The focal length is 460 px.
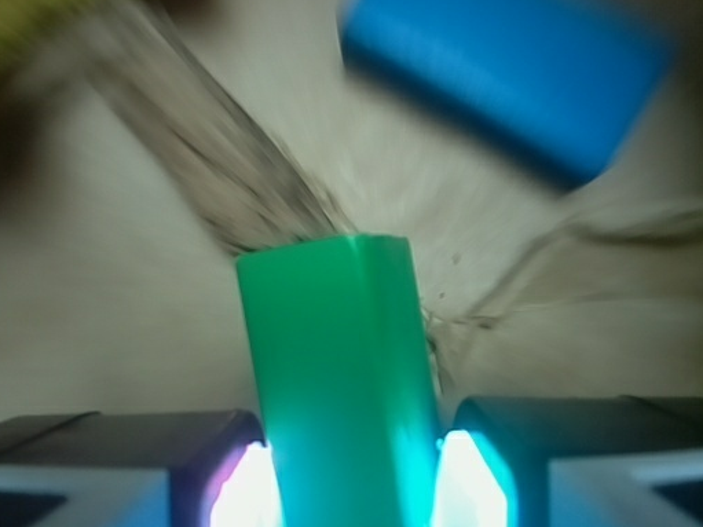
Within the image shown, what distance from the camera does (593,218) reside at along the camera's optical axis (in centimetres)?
10.1

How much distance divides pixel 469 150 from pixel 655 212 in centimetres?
4.4

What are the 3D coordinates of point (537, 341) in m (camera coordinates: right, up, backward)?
(0.042, -0.017, -0.101)

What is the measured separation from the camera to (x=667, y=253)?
10.0cm

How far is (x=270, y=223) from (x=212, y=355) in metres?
0.033

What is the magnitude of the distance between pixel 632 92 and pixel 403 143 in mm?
47

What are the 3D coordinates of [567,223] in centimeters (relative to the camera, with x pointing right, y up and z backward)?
(4.8, 0.9, -10.2)

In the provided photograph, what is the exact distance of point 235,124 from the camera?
9.1cm

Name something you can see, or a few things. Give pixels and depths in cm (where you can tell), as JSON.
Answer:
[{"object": "blue block", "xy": [504, 54], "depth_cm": 9.0}, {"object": "green block", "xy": [345, 413]}]

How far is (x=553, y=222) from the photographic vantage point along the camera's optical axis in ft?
0.335

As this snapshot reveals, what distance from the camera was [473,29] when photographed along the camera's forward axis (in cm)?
9.0

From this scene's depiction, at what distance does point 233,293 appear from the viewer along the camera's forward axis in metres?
0.101

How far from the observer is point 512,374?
10.1cm

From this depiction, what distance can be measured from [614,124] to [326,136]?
5.9 cm

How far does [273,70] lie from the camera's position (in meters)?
0.101
